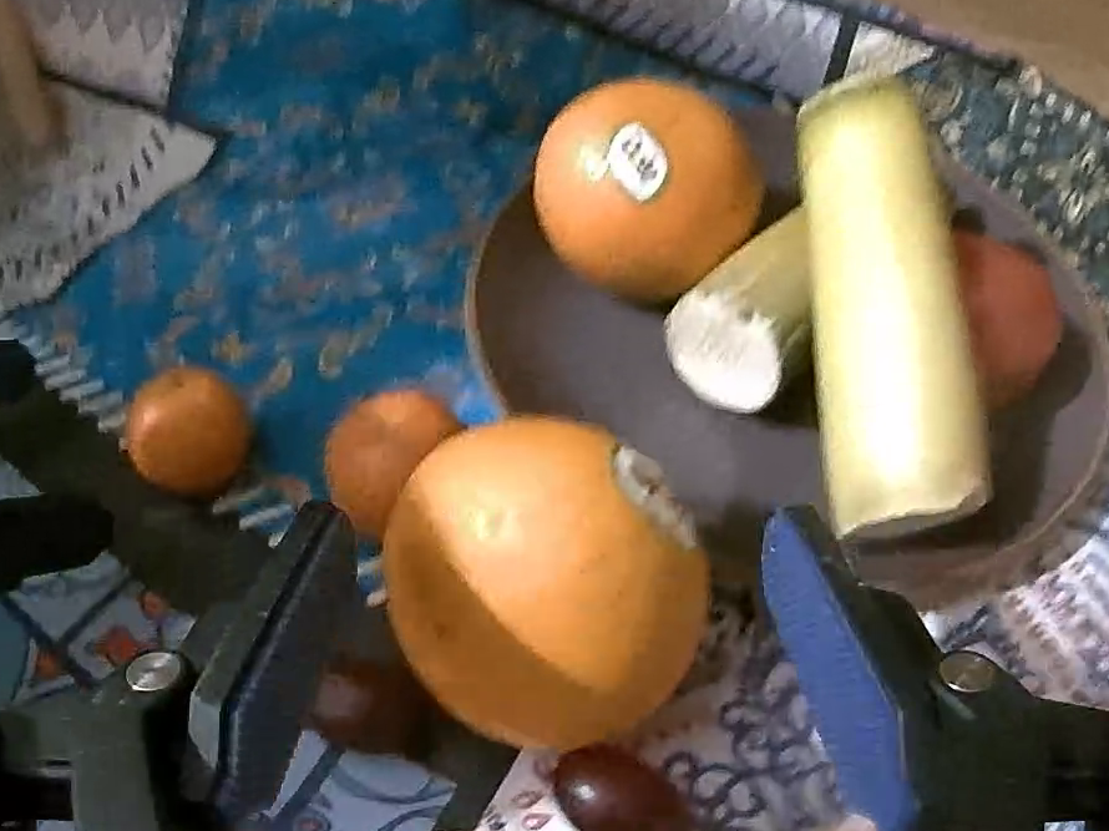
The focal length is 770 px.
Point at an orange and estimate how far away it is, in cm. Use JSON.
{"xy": [649, 182], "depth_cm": 19.1}
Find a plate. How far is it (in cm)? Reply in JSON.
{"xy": [560, 345], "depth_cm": 21.0}
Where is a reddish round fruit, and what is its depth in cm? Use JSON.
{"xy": [186, 419], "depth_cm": 17.0}
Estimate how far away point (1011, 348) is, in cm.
16.8
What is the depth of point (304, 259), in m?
0.253
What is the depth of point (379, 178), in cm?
27.1
